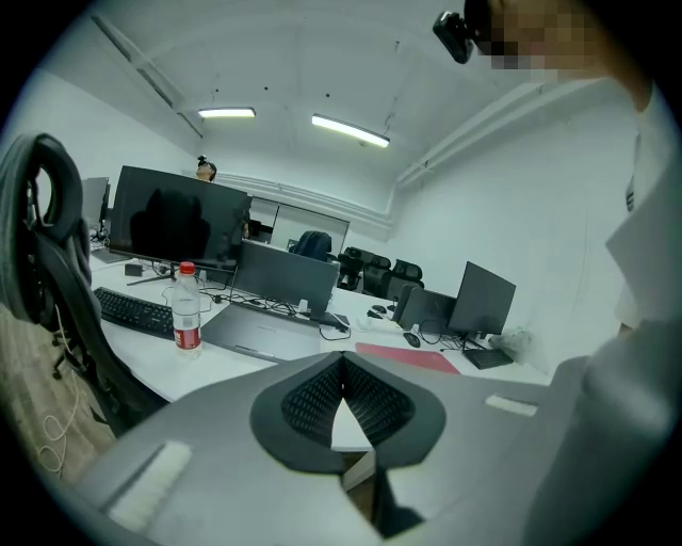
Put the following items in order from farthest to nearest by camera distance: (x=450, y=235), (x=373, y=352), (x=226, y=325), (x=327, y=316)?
(x=450, y=235)
(x=327, y=316)
(x=373, y=352)
(x=226, y=325)

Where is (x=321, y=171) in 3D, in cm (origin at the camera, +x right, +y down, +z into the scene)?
(-39.3, -221.3, 315.6)

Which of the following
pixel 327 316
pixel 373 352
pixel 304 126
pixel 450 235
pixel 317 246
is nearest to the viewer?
pixel 373 352

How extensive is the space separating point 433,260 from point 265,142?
420.7 centimetres

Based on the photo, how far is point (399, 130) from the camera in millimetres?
2098

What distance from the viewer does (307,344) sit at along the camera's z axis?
468mm

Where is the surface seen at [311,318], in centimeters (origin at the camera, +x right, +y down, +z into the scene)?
(-11.7, 19.4, 65.7)

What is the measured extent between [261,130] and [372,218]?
10.662ft

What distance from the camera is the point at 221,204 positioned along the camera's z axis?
521 millimetres

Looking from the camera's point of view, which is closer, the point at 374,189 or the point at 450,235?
the point at 450,235

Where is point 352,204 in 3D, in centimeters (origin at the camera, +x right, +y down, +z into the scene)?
(25.9, -137.7, 308.5)

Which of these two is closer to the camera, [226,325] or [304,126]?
[226,325]

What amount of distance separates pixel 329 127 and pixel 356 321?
2.574m

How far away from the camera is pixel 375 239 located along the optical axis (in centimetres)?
378.1

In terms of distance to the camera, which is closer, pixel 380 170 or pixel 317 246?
pixel 317 246

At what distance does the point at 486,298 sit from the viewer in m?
0.711

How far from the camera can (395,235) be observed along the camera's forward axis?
3.437 metres

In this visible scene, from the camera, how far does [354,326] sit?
2.392ft

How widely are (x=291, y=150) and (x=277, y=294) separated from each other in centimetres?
371.1

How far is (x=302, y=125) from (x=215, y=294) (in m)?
3.554

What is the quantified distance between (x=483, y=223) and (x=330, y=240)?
166.3 centimetres

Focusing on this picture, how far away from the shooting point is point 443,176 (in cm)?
212.5

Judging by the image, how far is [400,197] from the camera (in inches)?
134.74
